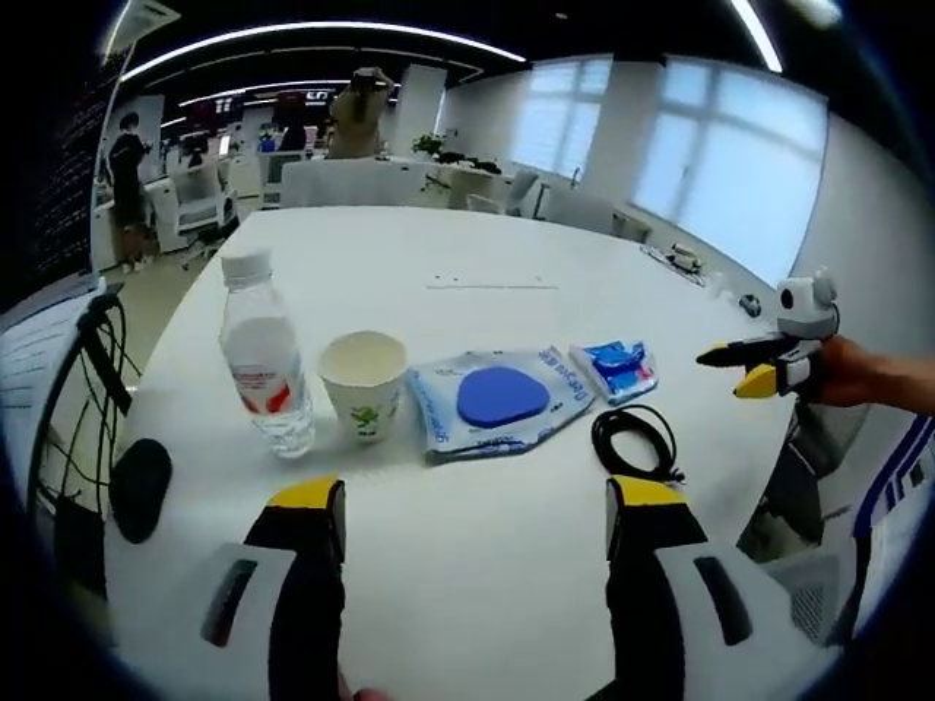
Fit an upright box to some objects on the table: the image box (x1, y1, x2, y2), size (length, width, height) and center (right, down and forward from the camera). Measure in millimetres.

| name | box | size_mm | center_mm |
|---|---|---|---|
| paper cup | [318, 332, 406, 443] | [66, 57, 81] | [-88, 38, 250] |

